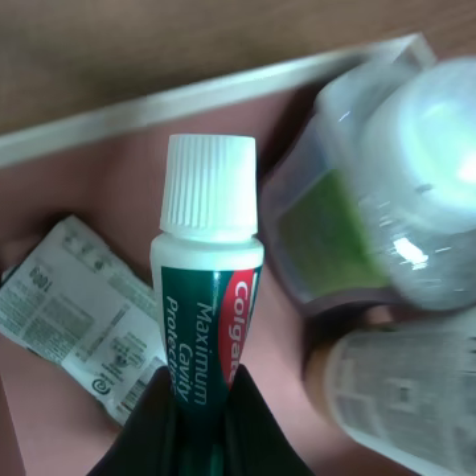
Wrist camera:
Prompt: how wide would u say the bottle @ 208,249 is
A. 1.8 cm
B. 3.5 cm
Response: A.

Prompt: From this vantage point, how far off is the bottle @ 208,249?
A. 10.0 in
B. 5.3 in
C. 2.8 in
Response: C.

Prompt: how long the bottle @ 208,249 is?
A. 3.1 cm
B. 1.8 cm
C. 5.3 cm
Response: C.

